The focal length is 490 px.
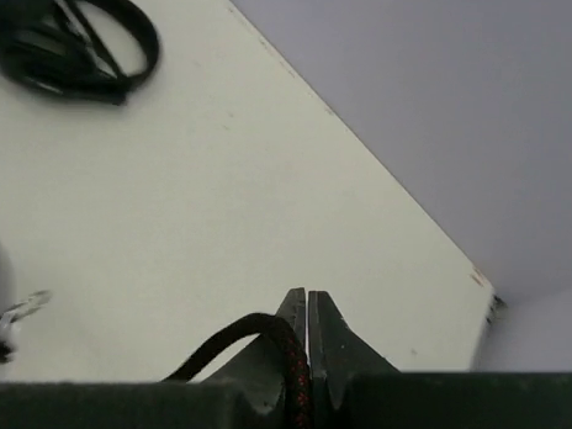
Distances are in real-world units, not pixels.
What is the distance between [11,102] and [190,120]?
209mm

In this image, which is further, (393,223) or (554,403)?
(393,223)

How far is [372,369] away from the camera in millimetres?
83

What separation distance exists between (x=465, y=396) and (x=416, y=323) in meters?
0.738

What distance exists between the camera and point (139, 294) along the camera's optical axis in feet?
1.737

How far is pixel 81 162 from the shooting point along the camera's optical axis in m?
0.557

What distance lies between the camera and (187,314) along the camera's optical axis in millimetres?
548

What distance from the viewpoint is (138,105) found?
0.628 meters

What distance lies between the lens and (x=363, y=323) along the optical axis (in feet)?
2.218

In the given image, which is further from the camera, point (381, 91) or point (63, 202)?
point (381, 91)

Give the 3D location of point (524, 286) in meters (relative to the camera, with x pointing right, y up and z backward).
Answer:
(0.430, -0.130, -0.847)

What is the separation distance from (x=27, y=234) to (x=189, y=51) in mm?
356

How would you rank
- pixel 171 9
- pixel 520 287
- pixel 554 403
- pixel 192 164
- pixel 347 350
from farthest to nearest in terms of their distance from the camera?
pixel 520 287, pixel 171 9, pixel 192 164, pixel 347 350, pixel 554 403

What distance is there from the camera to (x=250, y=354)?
93mm

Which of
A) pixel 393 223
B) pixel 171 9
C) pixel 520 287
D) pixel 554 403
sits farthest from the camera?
pixel 520 287

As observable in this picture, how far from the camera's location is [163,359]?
514 millimetres

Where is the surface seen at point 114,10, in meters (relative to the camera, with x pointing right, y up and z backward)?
(-0.226, 0.269, -0.651)

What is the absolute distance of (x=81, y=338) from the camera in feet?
1.580

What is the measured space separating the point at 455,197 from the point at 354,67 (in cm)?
27.7

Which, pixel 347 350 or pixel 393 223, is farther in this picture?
pixel 393 223

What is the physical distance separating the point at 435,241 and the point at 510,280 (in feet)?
0.535

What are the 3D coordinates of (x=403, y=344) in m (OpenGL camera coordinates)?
(0.173, -0.191, -0.700)

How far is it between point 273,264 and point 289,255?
31 millimetres
